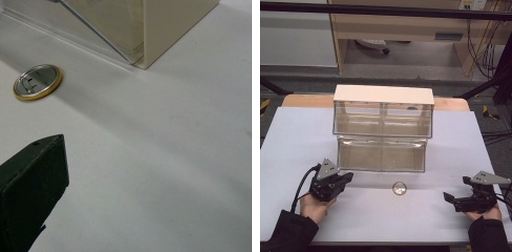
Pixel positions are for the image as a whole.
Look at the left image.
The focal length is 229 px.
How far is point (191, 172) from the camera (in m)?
0.131
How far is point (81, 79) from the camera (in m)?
0.197
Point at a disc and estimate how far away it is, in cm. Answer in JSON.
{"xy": [38, 81], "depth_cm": 19.8}
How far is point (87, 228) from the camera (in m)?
0.120
